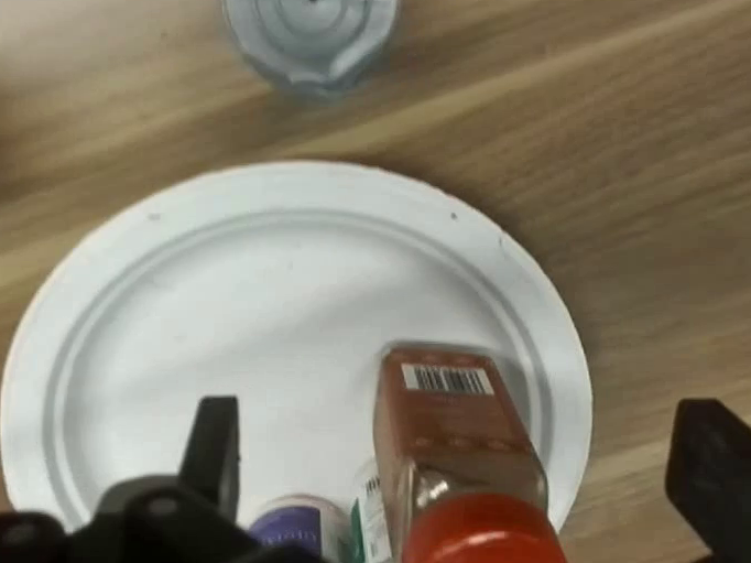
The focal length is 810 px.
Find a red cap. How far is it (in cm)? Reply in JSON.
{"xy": [480, 555], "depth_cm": 21.3}
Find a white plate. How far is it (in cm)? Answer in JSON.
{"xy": [240, 291], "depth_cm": 29.1}
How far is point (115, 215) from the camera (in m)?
0.284
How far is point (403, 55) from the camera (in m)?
0.263
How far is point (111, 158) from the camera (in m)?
0.276
